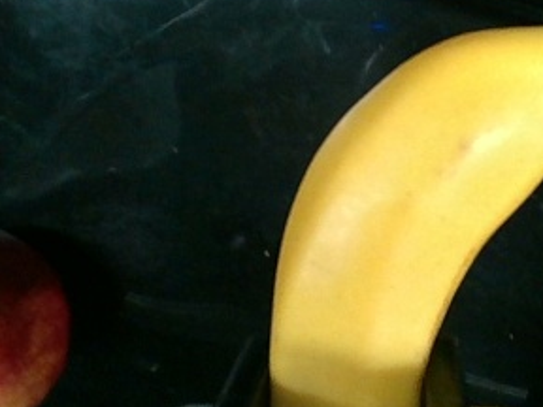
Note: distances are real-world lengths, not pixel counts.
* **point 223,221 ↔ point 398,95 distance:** 15.4 centimetres.
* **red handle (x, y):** Not visible.
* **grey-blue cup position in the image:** Not in view.
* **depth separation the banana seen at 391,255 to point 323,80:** 12.8 centimetres.
